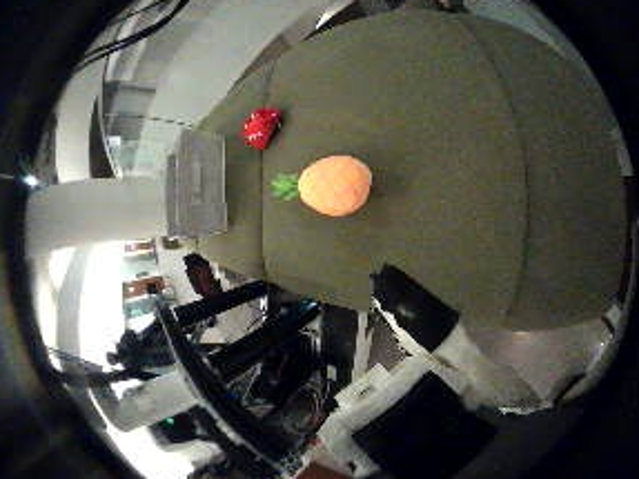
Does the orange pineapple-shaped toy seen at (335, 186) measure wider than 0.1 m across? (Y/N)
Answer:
N
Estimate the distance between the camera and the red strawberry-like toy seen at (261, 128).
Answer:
0.317 m
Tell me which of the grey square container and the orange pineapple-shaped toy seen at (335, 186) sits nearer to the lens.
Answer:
the orange pineapple-shaped toy
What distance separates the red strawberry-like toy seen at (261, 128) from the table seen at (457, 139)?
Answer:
0.377 m
